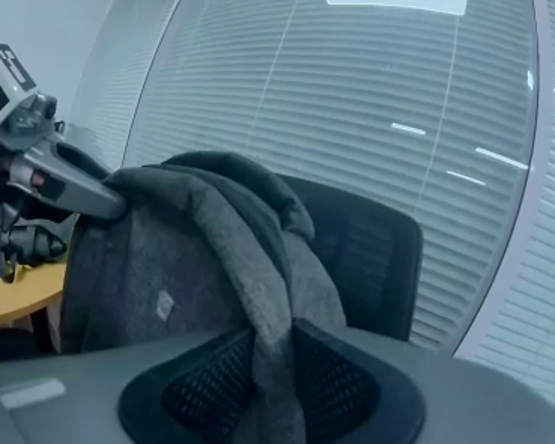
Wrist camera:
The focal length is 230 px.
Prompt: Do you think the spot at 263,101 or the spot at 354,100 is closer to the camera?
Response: The spot at 354,100

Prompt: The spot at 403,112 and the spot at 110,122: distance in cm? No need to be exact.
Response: 108 centimeters

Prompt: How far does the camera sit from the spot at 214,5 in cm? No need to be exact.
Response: 54 centimeters

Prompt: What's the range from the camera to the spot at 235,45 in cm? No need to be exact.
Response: 50 centimeters

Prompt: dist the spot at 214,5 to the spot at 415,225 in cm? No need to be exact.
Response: 84 centimeters

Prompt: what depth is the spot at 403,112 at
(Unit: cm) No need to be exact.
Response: 34 centimeters

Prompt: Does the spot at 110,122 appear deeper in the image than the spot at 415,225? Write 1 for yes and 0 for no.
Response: 1

